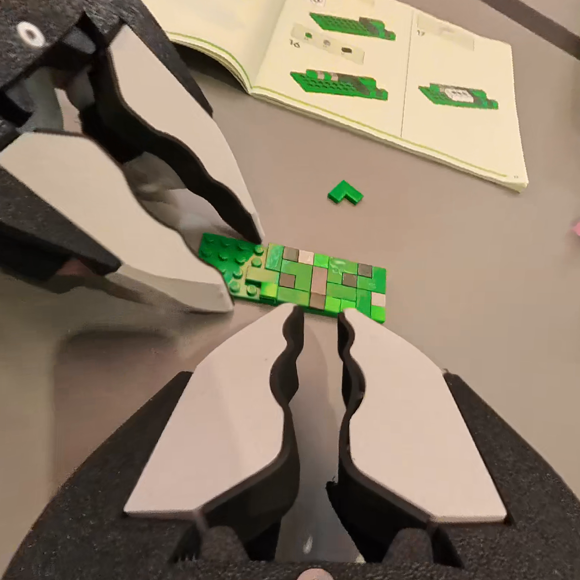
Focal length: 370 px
The z-distance from the camera to the plate near [322, 279] is 19.0 centimetres.
From where the picture was taken, the loose green L-shaped tile near [345, 192] is about 22.6 centimetres away.
Going straight from the loose green L-shaped tile near [345, 192] to the plate near [322, 279] covers 6.5 centimetres.
The 3D distance between pixel [0, 205] and the open instruction booklet near [355, 56] comes to 27.1 centimetres.
Seen from the camera, the open instruction booklet near [355, 56] lies at a depth of 29.8 centimetres.
In this photo, of pixel [188, 220] and pixel [399, 349], the one closer to the camera is pixel [399, 349].
